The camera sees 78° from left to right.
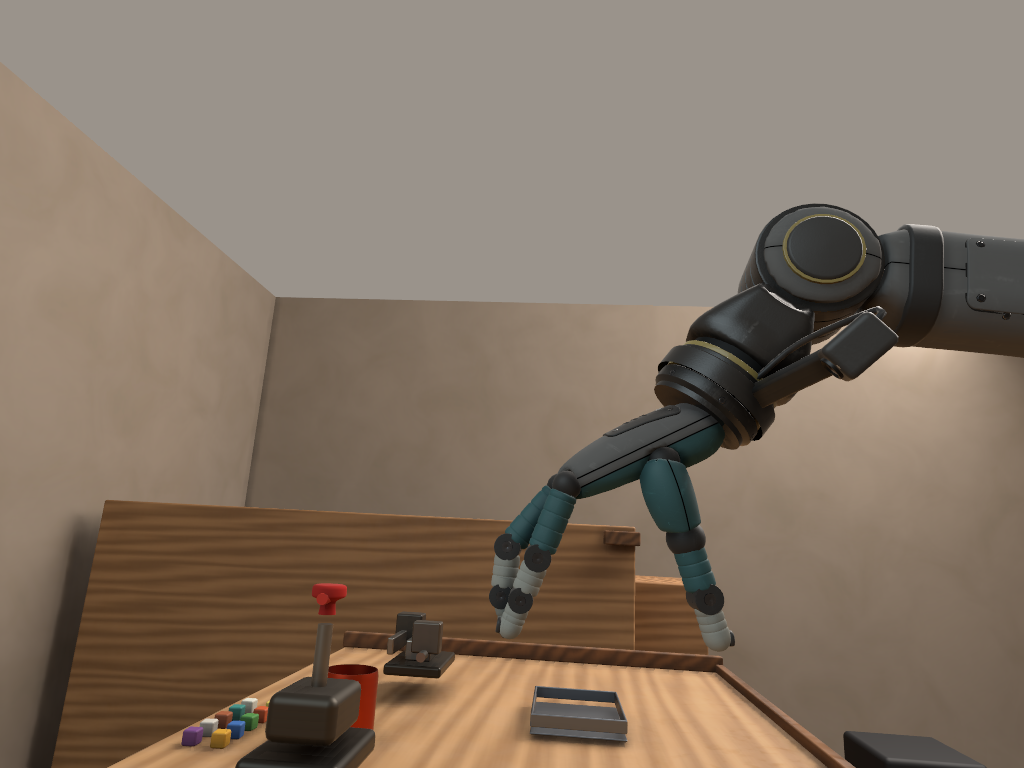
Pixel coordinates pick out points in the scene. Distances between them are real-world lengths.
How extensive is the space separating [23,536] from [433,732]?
7.200ft

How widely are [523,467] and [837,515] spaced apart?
1.852m

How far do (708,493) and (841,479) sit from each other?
77.8 cm

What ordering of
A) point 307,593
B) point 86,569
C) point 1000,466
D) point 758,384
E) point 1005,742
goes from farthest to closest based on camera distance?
point 1000,466, point 1005,742, point 86,569, point 307,593, point 758,384

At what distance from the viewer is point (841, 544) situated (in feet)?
11.868

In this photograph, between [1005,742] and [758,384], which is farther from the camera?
[1005,742]

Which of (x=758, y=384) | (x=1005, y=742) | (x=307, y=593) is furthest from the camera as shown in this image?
(x=1005, y=742)

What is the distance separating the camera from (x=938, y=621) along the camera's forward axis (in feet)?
11.434

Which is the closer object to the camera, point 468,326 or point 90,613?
point 90,613

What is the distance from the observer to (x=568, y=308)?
13.388 feet

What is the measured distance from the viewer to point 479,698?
43.64 inches

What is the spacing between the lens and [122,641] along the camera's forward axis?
2.410 m

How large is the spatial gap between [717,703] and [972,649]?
3.241m

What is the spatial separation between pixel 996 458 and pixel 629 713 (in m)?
3.703

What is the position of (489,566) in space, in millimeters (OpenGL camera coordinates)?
(-85, -690, -2378)

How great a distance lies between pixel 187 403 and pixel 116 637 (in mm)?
1251

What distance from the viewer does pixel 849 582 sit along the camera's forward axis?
11.699ft

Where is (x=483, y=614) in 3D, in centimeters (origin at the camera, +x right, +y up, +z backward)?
(-10.6, -85.7, -233.8)

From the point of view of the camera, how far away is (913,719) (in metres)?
3.380

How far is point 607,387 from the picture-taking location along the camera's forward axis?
12.917 ft

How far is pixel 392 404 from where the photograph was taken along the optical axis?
4.012 meters

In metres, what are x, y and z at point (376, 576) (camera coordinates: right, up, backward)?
(-0.517, -0.735, -2.399)

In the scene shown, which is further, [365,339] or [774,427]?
[365,339]
